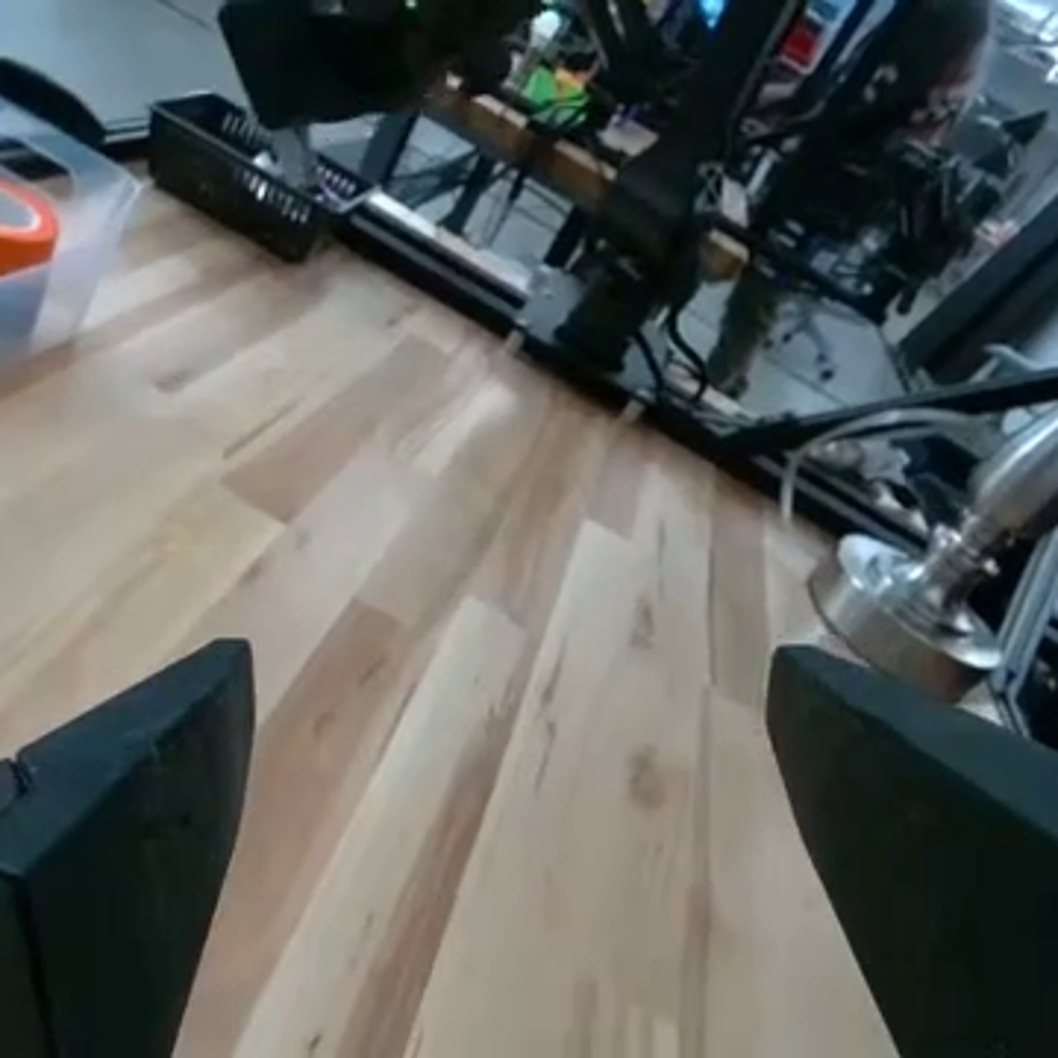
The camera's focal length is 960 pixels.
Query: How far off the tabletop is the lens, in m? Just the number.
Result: 0.261
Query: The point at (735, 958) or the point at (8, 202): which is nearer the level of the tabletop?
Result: point at (735, 958)
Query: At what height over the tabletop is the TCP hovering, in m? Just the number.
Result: 0.194
